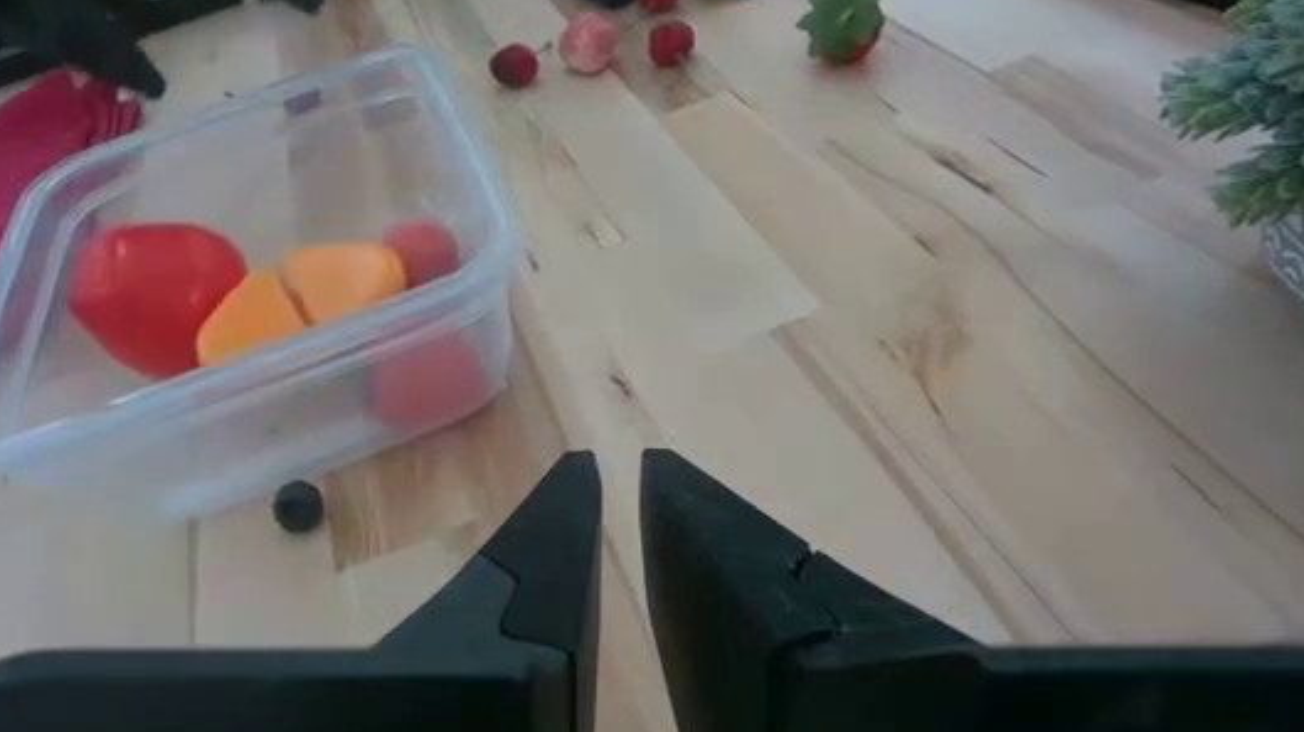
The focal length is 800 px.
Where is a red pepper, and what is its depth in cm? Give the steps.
Pixel: (158, 272)
Edges: (113, 355), (182, 225)
Span in the image = √((182 - 113)² + (355 - 225)²) = 147 px
Real span ≈ 5.3 cm
Distance from the camera = focal length · real span / span in the image = 800 · 5.3 / 147 = 28.8 cm
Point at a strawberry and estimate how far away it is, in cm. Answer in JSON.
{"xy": [674, 33], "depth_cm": 40.1}
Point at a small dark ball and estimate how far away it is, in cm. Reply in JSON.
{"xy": [297, 506], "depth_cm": 24.7}
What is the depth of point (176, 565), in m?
0.253
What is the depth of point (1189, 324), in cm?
23.2
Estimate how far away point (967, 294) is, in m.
0.259
